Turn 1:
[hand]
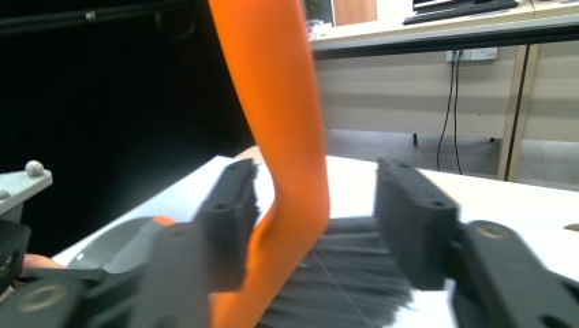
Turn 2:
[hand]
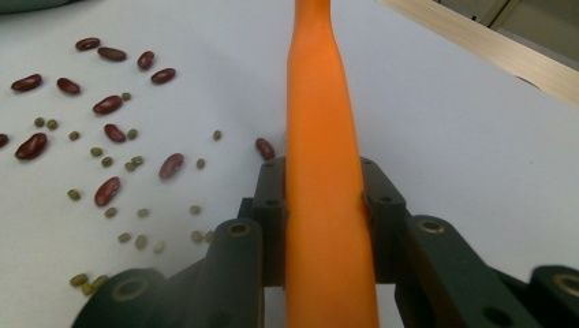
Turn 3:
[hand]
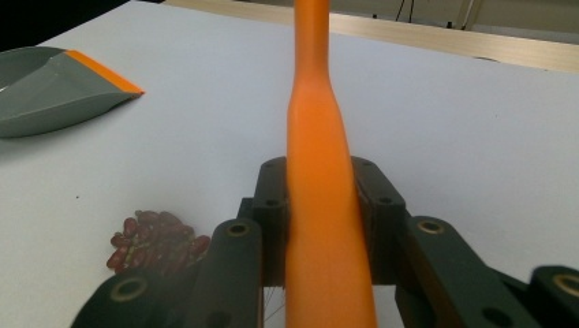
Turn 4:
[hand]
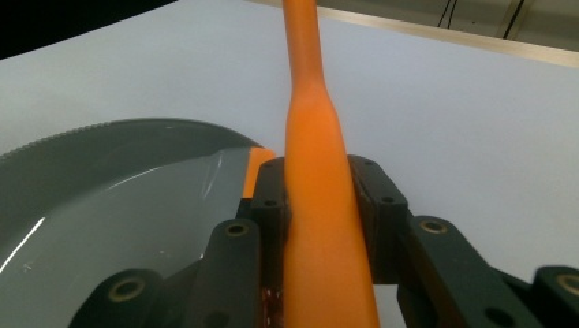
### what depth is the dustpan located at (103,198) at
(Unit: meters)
About 0.180 m from the camera.

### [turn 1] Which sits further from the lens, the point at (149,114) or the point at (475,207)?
The point at (149,114), by depth.

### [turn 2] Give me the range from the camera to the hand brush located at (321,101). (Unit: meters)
0.082 m, roughly.

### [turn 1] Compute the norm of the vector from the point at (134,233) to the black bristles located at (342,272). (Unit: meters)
I'd say 0.287 m.

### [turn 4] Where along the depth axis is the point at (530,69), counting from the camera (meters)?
It's 0.274 m away.

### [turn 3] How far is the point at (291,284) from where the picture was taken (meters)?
Depth: 0.070 m.

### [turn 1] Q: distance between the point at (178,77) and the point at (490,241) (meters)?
About 1.417 m, straight-line.

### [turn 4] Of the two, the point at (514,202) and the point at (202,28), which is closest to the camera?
Looks like the point at (514,202).

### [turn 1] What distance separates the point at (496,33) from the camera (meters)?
Maybe 0.778 m.

